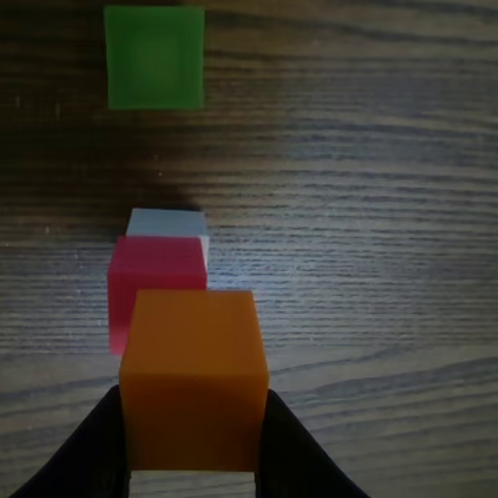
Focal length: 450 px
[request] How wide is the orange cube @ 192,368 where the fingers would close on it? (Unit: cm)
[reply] approximately 3 cm
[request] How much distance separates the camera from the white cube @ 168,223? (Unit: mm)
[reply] approximately 150 mm
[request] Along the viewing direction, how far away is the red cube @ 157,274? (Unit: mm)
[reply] approximately 113 mm
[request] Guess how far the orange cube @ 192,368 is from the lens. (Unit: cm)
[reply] approximately 8 cm
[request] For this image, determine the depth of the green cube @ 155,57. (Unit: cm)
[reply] approximately 12 cm
